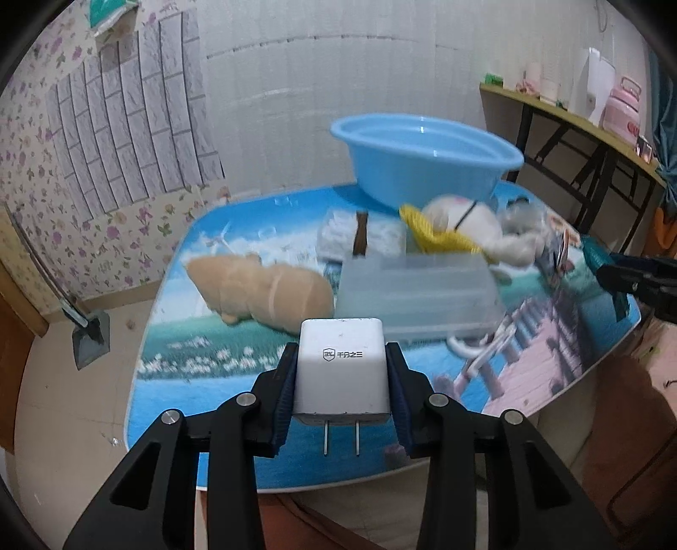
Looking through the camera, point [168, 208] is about 28.1 inches away.
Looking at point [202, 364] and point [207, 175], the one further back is point [207, 175].
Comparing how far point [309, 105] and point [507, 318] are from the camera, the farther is point [309, 105].
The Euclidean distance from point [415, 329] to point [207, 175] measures 30.9 inches.
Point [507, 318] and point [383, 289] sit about 4.4 inches from each other.
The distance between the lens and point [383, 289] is 6.7 inches.
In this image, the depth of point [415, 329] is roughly 6.3 inches.
